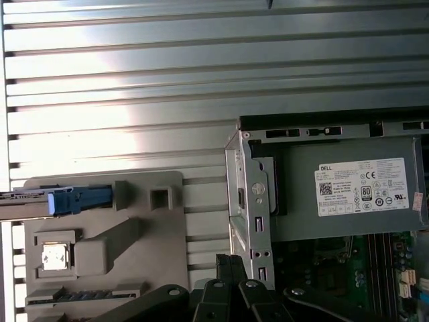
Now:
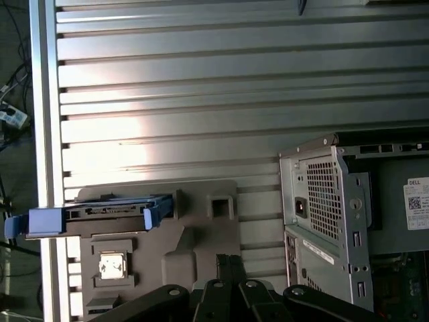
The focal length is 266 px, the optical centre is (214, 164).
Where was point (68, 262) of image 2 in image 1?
[14, 254]
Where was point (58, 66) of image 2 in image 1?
[5, 57]
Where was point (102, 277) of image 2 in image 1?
[45, 268]
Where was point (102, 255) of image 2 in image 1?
[44, 246]
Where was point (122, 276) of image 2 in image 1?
[64, 267]
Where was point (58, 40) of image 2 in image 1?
[5, 31]
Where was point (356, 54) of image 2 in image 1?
[306, 45]
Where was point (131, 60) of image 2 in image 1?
[79, 52]
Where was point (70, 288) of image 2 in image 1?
[15, 279]
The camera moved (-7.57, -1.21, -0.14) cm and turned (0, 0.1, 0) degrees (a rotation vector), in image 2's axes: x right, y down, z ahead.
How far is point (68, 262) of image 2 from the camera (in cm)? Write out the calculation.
Match in image 1: (14, 254)
Lens distortion: small
Corrected for the turn = (14, 254) rotated by (0, -0.1, 0) degrees = (13, 254)
Shift in x = 13 - 68 = -55 px
Pixels from centre = 13 - 214 = -201 px
Depth = (focal length · move right - pixels from centre · move ahead) / shift = (266 · (-7.57) - (-201) · (-0.14)) / (-55) = (-2013.62 - 28.14) / (-55) = -2041.76 / (-55) = 37.1 cm
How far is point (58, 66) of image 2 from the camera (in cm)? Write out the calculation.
Match in image 1: (5, 57)
Lens distortion: small
Corrected for the turn = (5, 57) rotated by (0, -0.1, 0) degrees = (4, 57)
Shift in x = 4 - 58 = -54 px
Pixels from centre = 4 - 214 = -210 px
Depth = (focal length · move right - pixels from centre · move ahead) / shift = (266 · (-7.57) - (-210) · (-0.14)) / (-54) = (-2013.62 - 29.4) / (-54) = -2043.02 / (-54) = 37.8 cm
